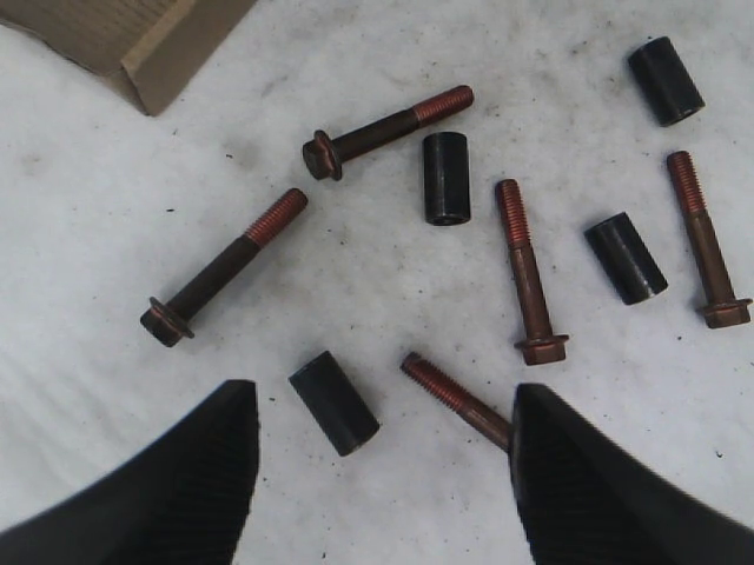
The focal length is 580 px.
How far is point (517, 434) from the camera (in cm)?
11.4
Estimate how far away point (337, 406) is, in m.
0.201
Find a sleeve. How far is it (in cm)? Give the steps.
Pixel: (336, 403)
Endpoints: (307, 362), (363, 444)
Size in the image = sqrt((363 - 307)^2 + (444 - 362)^2) = 99 px
True size ≈ 3.4 cm
Depth = focal length * true size / size in the image = 580 * 3.4 / 99 = 19.9 cm
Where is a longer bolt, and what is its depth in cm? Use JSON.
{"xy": [224, 268], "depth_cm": 21.0}
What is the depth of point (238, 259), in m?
0.211
